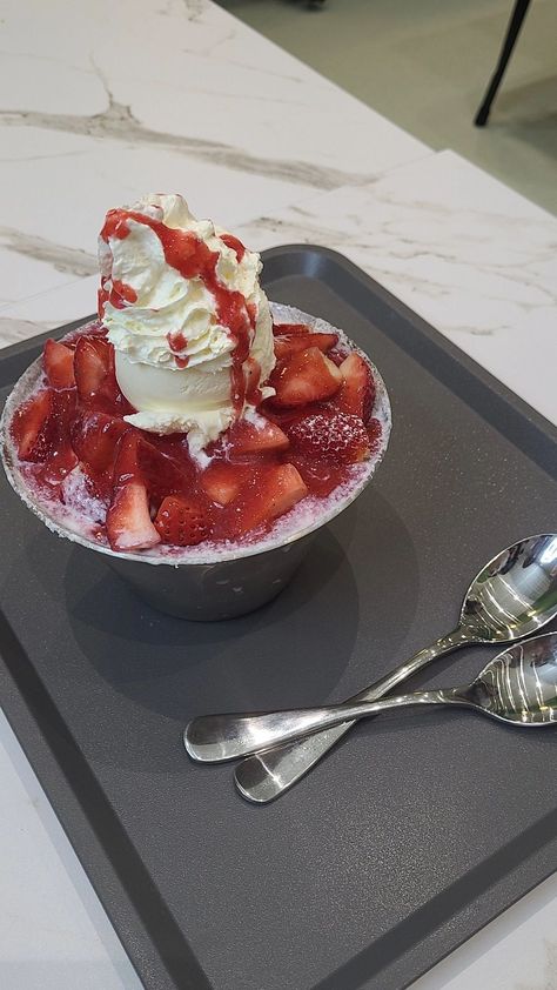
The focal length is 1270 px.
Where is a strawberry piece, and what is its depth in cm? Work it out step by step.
Location: (129, 501)
Edge pixels: (127, 432), (132, 549)
Size in pixels = √((132 − 127)² + (549 − 432)²) = 117 px
Real size ≈ 4.1 cm
Distance = focal length × real size ÷ size in pixels = 1270 × 4.1 ÷ 117 = 44.5 cm
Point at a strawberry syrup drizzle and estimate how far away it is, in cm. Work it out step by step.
Location: (202, 268)
Edge pixels: (127, 209), (245, 397)
Size in pixels = √((245 − 127)² + (397 − 209)²) = 222 px
Real size ≈ 7.9 cm
Distance = focal length × real size ÷ size in pixels = 1270 × 7.9 ÷ 222 = 45.2 cm
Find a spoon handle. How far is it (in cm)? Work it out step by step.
Location: (288, 724)
Edge pixels: (185, 743), (460, 694)
Size in pixels = √((460 − 185)² + (743 − 694)²) = 279 px
Real size ≈ 10.3 cm
Distance = focal length × real size ÷ size in pixels = 1270 × 10.3 ÷ 279 = 46.9 cm
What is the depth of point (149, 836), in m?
0.45
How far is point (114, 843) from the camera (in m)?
0.45
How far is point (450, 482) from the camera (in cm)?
56.7
